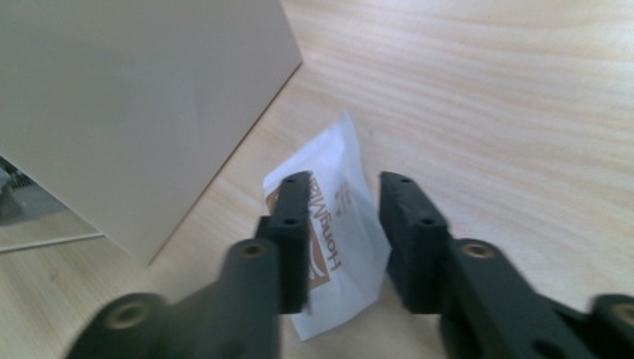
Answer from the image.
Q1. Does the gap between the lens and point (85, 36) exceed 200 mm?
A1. no

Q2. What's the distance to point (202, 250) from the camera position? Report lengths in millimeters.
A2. 139 mm.

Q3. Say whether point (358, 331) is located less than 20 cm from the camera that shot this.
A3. yes

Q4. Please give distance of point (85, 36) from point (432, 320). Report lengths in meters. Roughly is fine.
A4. That's roughly 0.13 m.

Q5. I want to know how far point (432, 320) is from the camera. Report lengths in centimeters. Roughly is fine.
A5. 10 cm.

